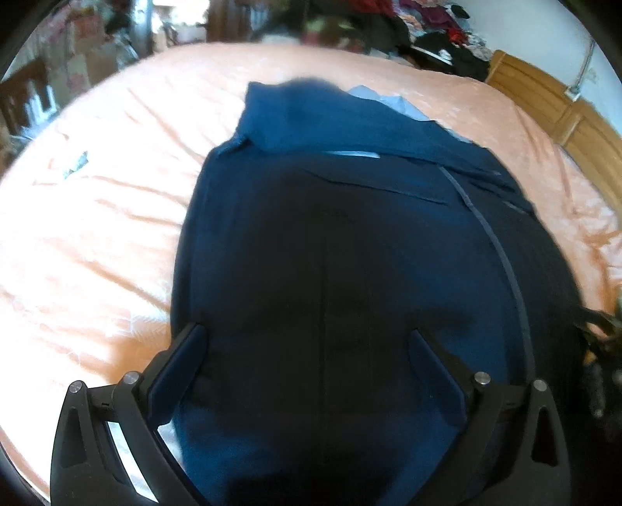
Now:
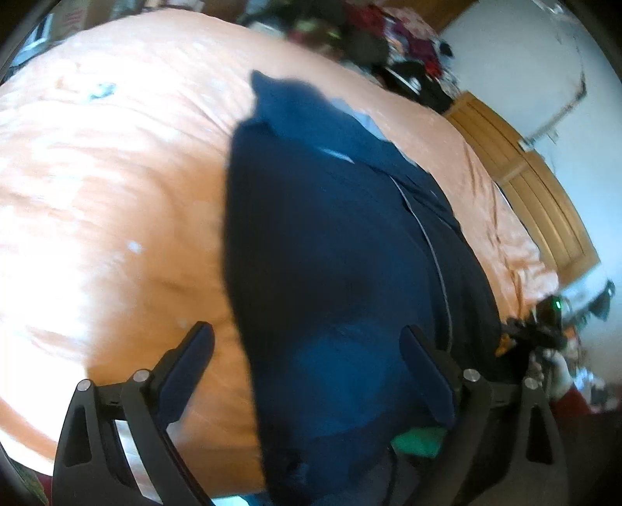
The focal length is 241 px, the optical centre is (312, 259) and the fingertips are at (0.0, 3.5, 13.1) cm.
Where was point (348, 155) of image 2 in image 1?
[373, 150]
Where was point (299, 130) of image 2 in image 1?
[302, 135]
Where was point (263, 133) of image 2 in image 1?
[243, 155]
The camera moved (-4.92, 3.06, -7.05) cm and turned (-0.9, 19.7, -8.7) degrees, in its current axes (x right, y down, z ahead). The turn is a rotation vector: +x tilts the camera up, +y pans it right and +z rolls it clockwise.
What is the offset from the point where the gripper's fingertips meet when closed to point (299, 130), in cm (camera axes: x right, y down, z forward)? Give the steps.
In image 1: (302, 135)
Lens distortion: large, but it mostly cancels out here
With the camera's turn undone = (302, 135) rotated by (0.9, -19.7, 8.7) degrees = (236, 115)
Disparity in x = 236 - 299 = -63 px
Pixels from centre = 236 - 312 = -76 px
Depth = (focal length × move right - pixels from centre × move ahead) / disparity = (241 × (-4.92) - (-76) × (-7.05)) / (-63) = (-1185.72 - 535.8) / (-63) = -1721.52 / (-63) = 27.3 cm
Right of the camera ≈ -1.5 cm
Down from the camera ≈ -16.2 cm
Offset = (right, down, depth) - fingertips = (-1.5, -16.2, 27.3) - (0.0, 3.5, 13.1) = (-1.5, -19.7, 14.2) cm
If I closed now, would that point be between the fingertips? no
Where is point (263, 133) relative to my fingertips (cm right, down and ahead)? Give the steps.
In image 1: (243, 155)
Lens distortion: large, but it mostly cancels out here
With the camera's turn undone = (243, 155) rotated by (0.9, -19.7, 8.7) degrees = (160, 114)
Disparity in x = 160 - 263 = -103 px
Pixels from centre = 160 - 312 = -152 px
Depth = (focal length × move right - pixels from centre × move ahead) / disparity = (241 × (-4.92) - (-152) × (-7.05)) / (-103) = (-1185.72 - 1071.6) / (-103) = -2257.32 / (-103) = 21.9 cm
Right of the camera ≈ -5.0 cm
Down from the camera ≈ -12.8 cm
Offset = (right, down, depth) - fingertips = (-5.0, -12.8, 21.9) - (0.0, 3.5, 13.1) = (-5.0, -16.3, 8.8) cm
If I closed now, would that point be between the fingertips? no
